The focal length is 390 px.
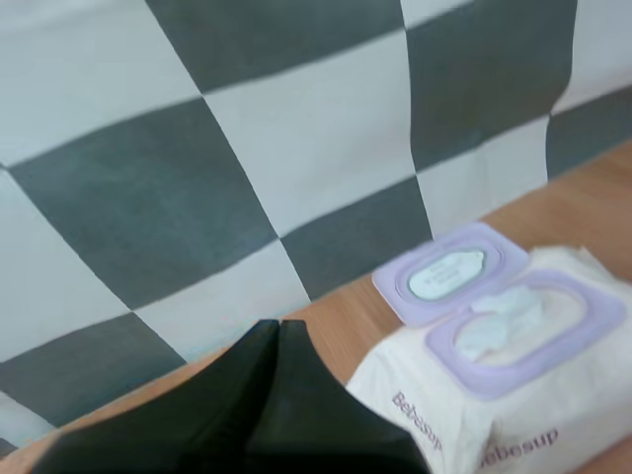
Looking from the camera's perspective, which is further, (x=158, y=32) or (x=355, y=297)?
(x=355, y=297)

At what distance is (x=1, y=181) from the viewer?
0.263 meters

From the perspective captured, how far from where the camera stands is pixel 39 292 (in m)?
0.316

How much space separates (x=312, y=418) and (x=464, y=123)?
379 mm

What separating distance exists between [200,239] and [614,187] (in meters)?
0.364

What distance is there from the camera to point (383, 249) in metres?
0.377

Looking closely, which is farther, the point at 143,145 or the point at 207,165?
the point at 207,165

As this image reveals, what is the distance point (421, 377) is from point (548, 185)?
23.6cm

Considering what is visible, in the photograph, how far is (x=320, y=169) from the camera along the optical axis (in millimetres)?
358

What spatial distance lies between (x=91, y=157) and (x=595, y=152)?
0.453 meters

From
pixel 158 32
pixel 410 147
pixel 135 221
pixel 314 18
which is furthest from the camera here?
pixel 410 147

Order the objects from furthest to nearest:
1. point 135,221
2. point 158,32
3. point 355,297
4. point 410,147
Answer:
point 410,147
point 355,297
point 135,221
point 158,32

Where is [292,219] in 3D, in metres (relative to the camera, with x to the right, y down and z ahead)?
(-0.029, -0.016, 0.374)

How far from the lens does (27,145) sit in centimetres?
25.7

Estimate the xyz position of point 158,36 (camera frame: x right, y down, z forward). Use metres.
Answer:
(-0.106, -0.129, 0.245)

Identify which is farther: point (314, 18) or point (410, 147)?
point (410, 147)

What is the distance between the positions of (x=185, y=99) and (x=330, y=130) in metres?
0.124

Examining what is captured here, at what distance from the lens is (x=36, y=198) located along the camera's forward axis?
276 millimetres

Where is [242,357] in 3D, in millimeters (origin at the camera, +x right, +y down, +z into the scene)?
(-19, 28, 89)

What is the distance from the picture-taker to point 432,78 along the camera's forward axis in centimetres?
34.0

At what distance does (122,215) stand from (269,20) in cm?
18.7

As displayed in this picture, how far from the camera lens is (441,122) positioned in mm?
374

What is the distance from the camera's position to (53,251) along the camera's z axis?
302mm
